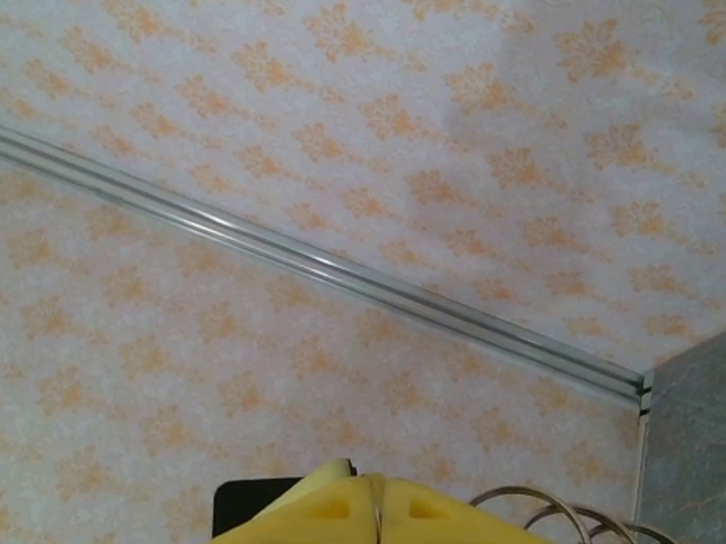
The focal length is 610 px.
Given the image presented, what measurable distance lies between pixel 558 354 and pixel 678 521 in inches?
10.07

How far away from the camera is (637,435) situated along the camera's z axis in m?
0.78

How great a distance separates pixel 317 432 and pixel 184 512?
16.7 centimetres

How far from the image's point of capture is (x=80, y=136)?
29.62 inches

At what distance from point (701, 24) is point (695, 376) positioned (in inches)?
15.96

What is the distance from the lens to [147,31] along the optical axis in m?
0.56

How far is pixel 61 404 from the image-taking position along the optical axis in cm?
68.8

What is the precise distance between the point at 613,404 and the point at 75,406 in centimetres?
66.5

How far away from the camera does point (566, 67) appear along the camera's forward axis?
44.1 centimetres

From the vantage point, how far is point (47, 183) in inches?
31.44

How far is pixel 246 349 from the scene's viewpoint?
749 mm

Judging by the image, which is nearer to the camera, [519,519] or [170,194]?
[519,519]

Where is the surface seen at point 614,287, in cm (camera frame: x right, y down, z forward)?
(27.4, 1.7, 65.1)

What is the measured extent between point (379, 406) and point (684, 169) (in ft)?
1.42

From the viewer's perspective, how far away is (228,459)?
0.69 metres

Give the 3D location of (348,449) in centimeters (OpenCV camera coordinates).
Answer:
(-1.7, 21.0, 71.7)

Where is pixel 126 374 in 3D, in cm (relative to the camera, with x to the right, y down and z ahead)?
(-27.3, 11.9, 71.3)

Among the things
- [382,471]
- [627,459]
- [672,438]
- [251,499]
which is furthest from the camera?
[627,459]

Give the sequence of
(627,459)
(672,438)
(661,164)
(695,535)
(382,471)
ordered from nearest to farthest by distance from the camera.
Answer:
1. (661,164)
2. (695,535)
3. (672,438)
4. (382,471)
5. (627,459)

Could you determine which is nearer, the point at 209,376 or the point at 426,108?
the point at 426,108

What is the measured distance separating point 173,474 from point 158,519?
4.8 cm

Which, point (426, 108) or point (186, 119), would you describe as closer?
point (426, 108)

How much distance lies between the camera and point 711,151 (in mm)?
459
